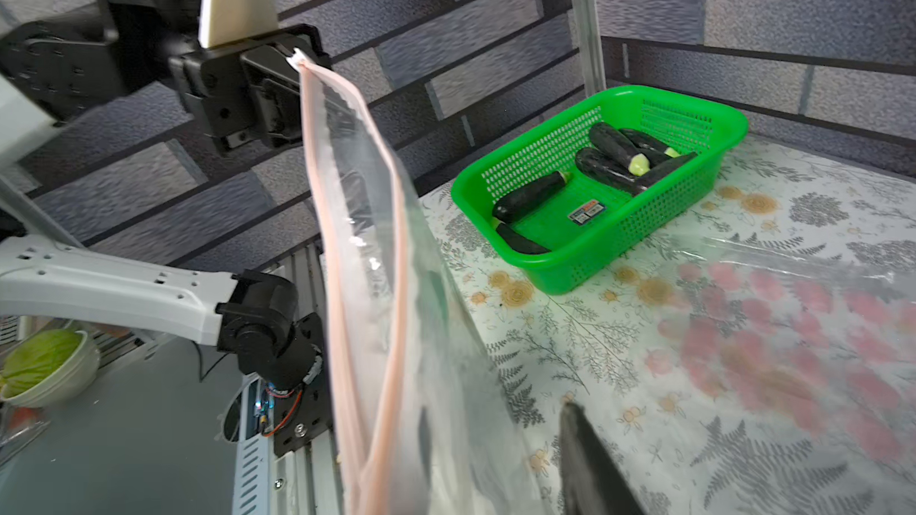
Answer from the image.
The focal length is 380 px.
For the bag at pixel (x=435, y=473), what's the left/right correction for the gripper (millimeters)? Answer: left 12 millimetres
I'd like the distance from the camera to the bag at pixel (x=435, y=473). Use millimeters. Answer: 78 millimetres
